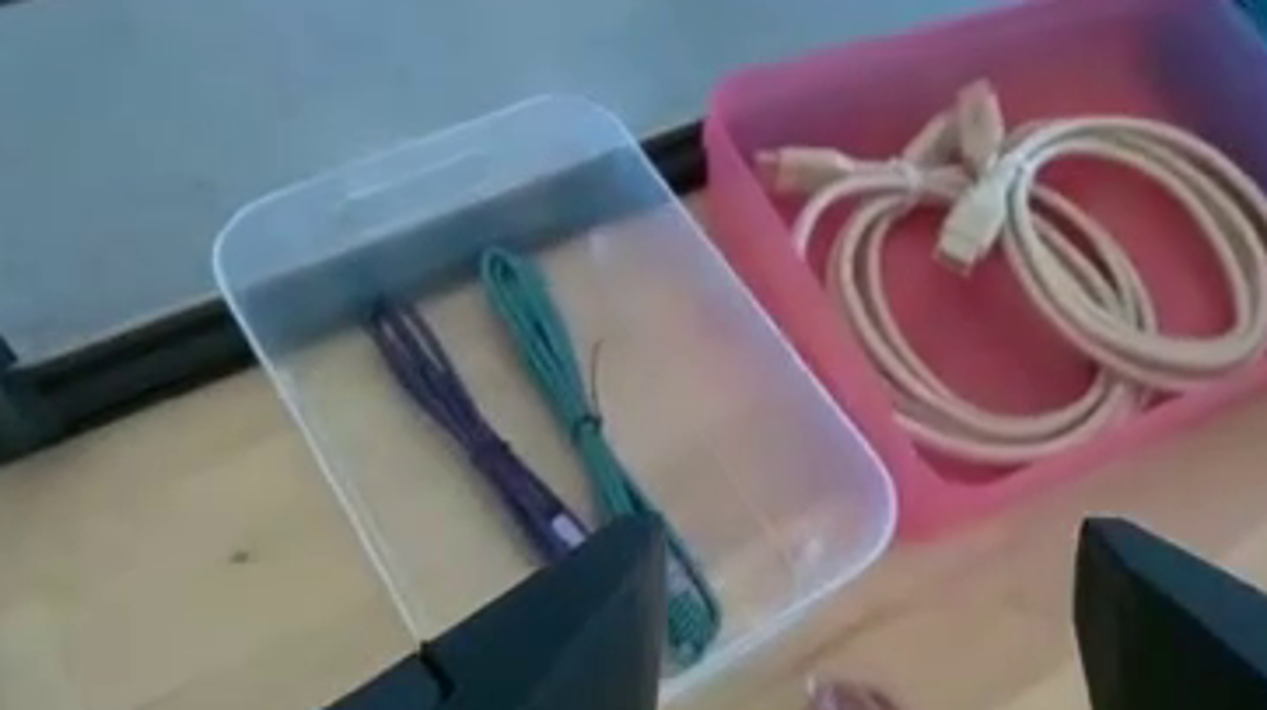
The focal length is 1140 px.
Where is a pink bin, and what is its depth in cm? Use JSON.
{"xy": [1139, 43], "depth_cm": 53.4}
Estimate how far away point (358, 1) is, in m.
1.658
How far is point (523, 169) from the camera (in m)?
0.408
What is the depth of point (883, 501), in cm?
33.5
